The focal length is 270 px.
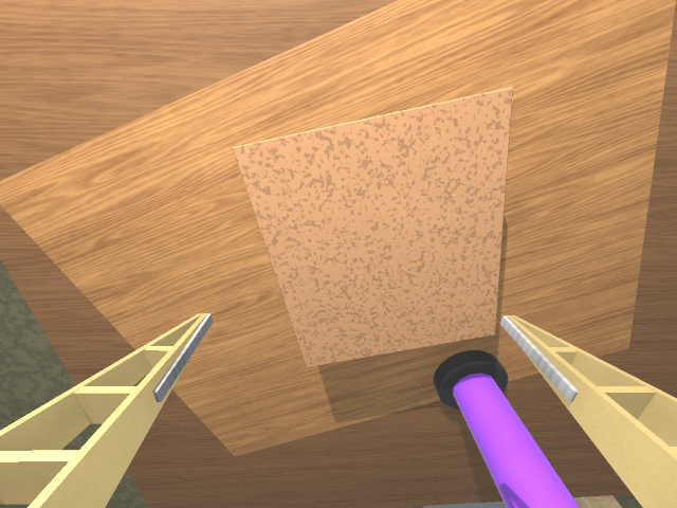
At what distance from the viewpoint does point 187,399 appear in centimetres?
35.6

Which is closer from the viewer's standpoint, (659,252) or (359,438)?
(659,252)

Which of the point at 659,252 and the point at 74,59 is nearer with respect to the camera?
the point at 74,59

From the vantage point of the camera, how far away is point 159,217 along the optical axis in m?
0.252

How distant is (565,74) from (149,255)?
1.333ft

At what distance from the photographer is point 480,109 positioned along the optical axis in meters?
0.172

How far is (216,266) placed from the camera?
275 millimetres

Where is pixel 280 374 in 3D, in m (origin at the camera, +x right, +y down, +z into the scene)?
(-0.074, 0.155, 0.343)

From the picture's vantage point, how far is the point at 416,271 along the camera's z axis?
0.724 feet

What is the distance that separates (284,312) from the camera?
303 mm

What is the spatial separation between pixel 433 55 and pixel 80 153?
303mm

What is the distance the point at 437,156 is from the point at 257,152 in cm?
12.3

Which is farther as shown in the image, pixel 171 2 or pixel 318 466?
pixel 318 466

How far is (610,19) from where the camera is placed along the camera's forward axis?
0.202m

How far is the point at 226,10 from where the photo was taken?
19.1cm

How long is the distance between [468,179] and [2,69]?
35.8 centimetres

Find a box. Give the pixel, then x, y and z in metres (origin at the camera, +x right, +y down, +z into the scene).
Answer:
(386, 225), at (0.037, -0.021, 0.203)

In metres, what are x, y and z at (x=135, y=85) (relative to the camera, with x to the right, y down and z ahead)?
(-0.159, -0.132, 0.208)
